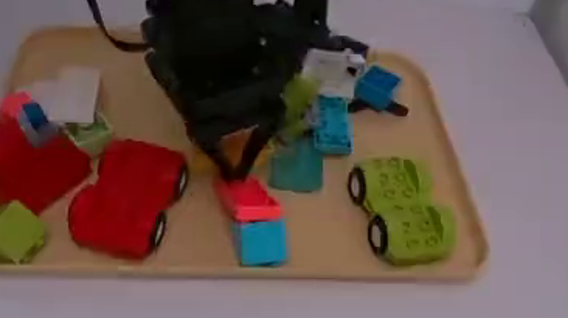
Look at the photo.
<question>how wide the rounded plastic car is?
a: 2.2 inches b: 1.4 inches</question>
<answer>a</answer>
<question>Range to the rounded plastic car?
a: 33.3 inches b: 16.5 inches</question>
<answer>b</answer>
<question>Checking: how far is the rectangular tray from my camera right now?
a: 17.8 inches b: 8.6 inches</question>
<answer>a</answer>
